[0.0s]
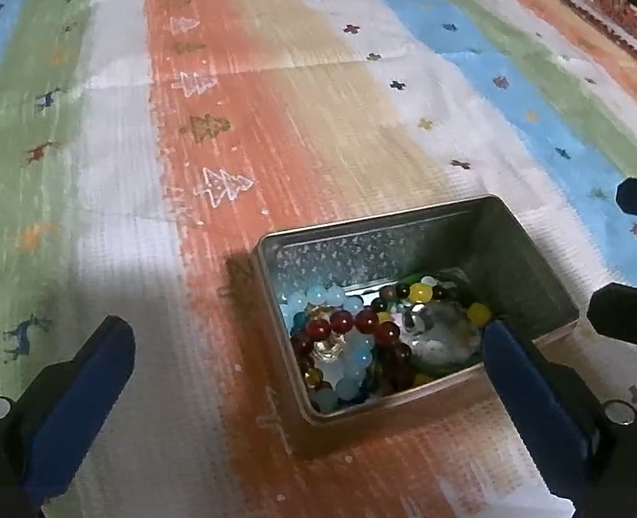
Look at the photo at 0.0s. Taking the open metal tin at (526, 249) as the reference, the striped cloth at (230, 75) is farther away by 6 in.
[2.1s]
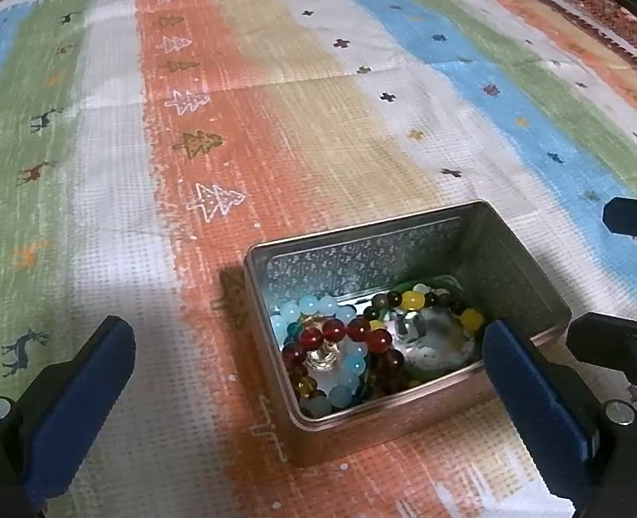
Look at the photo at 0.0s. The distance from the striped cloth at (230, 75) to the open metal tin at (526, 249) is 12 in.
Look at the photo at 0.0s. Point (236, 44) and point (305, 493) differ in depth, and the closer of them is point (305, 493).
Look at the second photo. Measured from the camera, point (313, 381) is 9 in away.
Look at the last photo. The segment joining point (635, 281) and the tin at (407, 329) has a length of 8 in.
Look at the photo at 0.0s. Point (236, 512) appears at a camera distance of 7 in.
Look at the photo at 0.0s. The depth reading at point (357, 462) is 8 in.
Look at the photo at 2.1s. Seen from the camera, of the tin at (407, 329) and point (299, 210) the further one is point (299, 210).
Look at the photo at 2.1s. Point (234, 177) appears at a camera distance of 13 in.
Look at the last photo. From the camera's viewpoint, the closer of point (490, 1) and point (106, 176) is point (106, 176).
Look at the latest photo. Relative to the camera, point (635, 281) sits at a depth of 11 in.
